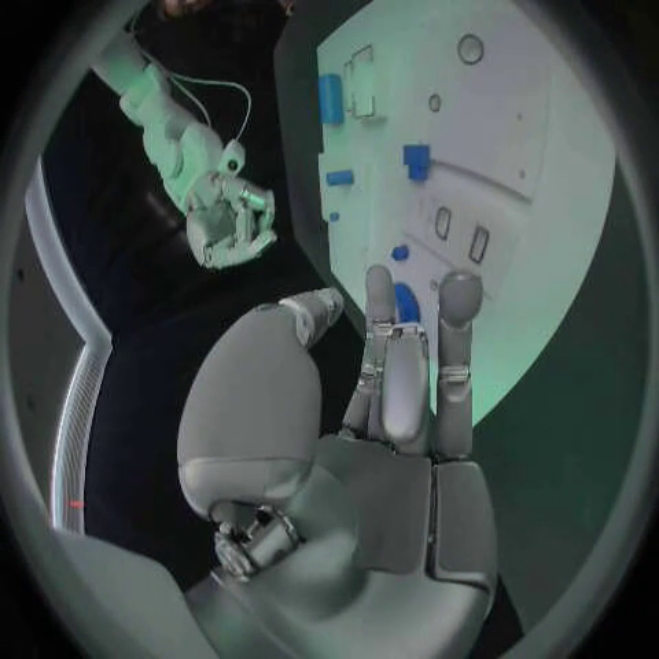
* **sensor-to-surface at [190, 294] distance:** 1.146 m.
* **blue knob pixel:** [407, 301]
